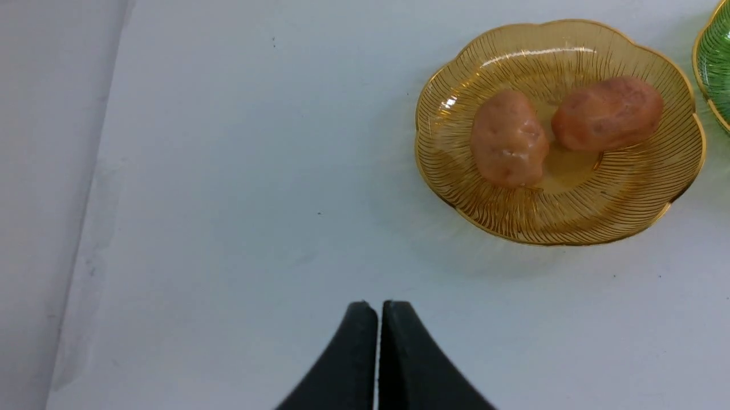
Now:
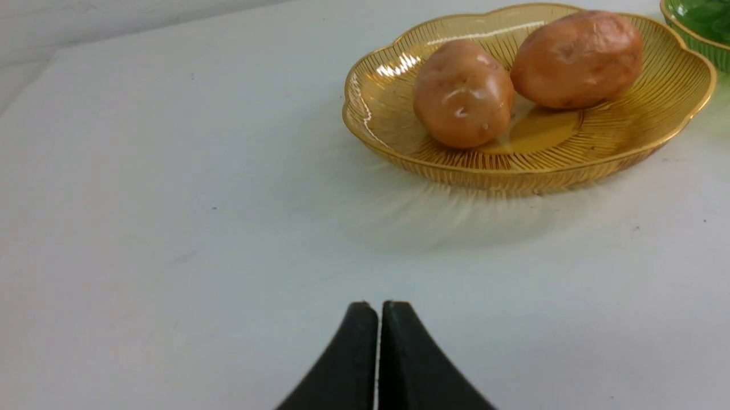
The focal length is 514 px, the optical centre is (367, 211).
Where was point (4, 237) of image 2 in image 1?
[168, 222]
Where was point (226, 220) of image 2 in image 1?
[328, 227]
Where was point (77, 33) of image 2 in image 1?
out of view
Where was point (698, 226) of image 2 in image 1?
[657, 281]
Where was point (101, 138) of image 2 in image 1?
[210, 119]
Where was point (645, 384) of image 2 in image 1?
[590, 394]
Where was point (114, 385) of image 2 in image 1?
[281, 355]
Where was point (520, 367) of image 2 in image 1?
[521, 374]
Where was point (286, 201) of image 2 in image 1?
[370, 214]
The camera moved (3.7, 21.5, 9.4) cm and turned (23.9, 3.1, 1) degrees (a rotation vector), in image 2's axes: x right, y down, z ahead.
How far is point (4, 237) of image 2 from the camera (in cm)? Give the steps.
Same point in image 1: (168, 222)
Lens distortion: small
Corrected for the turn = (168, 222) rotated by (-23.9, -3.1, -1) degrees = (114, 460)
Shift in y = 460 - 237 = 223 px
Pixels from centre = 460 - 211 = 249 px
Depth = (focal length * move down - pixels from centre * move ahead) / shift = (514 * 21.5 - 249 * 9.4) / 223 = (11051 - 2340.6) / 223 = 8710.4 / 223 = 39.1 cm
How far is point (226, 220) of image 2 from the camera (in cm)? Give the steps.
Same point in image 1: (328, 227)
Lens distortion: small
Corrected for the turn = (328, 227) rotated by (-23.9, -3.1, -1) degrees = (296, 460)
Shift in y = 460 - 220 = 240 px
Pixels from centre = 460 - 211 = 249 px
Depth = (focal length * move down - pixels from centre * move ahead) / shift = (514 * 21.5 - 249 * 9.4) / 240 = (11051 - 2340.6) / 240 = 8710.4 / 240 = 36.3 cm
